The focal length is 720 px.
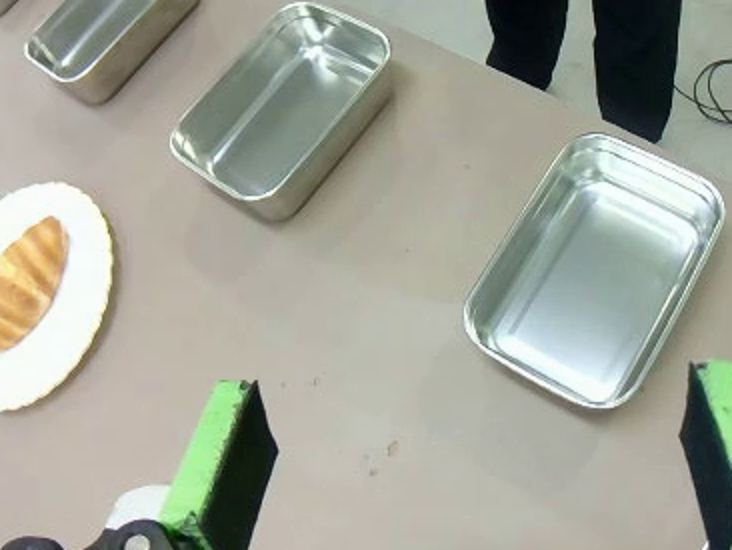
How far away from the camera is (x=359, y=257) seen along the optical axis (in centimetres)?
56.8

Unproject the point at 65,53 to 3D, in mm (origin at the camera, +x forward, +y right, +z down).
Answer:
(743, -345, -243)

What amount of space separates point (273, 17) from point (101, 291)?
31.2 cm

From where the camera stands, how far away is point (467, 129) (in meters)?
0.587

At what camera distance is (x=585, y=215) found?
53.2 cm

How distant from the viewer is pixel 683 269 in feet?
1.626

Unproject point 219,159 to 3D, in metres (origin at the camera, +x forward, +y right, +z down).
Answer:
(0.640, -0.134, -0.103)

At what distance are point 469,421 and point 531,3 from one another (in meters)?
1.015

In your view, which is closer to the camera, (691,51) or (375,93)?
(375,93)

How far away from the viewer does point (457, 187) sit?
56.9 centimetres

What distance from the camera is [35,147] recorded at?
71.2cm

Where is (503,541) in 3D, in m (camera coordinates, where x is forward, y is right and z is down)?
(0.461, 0.089, 0.181)

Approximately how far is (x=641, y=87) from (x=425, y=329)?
0.922 meters

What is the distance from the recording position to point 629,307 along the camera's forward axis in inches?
19.64

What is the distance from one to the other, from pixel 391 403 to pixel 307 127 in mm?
260

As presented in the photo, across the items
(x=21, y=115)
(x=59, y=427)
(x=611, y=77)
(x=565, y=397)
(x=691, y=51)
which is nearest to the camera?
(x=565, y=397)

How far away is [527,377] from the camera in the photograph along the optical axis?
499 mm

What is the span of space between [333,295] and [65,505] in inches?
11.39

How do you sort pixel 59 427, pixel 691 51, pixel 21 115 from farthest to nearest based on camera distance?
pixel 691 51 > pixel 21 115 > pixel 59 427

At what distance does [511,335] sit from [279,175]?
0.247m

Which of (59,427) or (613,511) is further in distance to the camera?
(59,427)

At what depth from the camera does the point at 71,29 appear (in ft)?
2.417

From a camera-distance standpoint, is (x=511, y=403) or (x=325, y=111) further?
(x=325, y=111)
